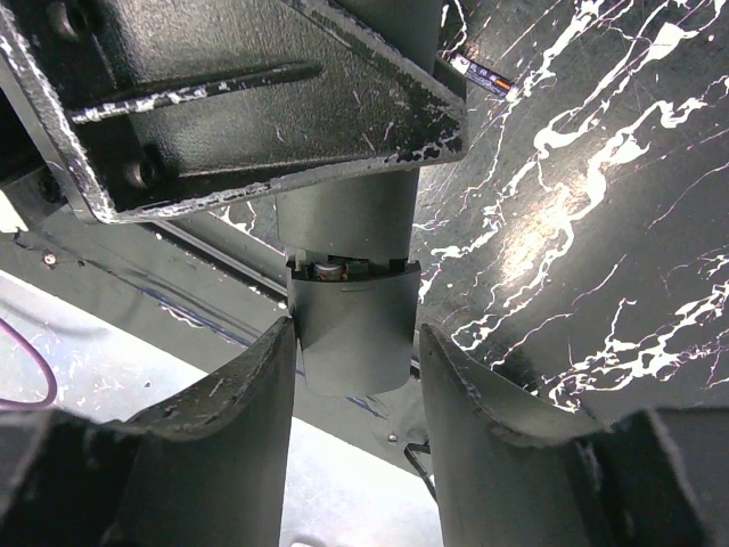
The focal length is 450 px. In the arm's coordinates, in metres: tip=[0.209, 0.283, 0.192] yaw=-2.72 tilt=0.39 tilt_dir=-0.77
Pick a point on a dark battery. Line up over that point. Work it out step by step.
Dark battery: at (480, 74)
Where the gripper would land: (363, 336)
Offset right in the image ≈ 0.043 m
Offset up in the image ≈ 0.066 m
Image right, in the arm's axes = (cos(yaw), sin(yaw)) = (cos(-2.72), sin(-2.72)) = (-0.912, -0.409)
Image up, in the arm's axes = (-sin(yaw), cos(yaw)) = (0.409, -0.912)
Move = offset right × image right + offset up × image up = 0.043 × (-0.912, -0.409) + 0.066 × (0.409, -0.912) = (-0.012, -0.078) m
Goal = tip + move = (0.209, 0.283) + (-0.012, -0.078) = (0.197, 0.205) m
Distance to move = √((-0.012)² + (-0.078)²) = 0.079 m
Lined up before the move (within 0.02 m)? 0.079 ≥ 0.02, so no
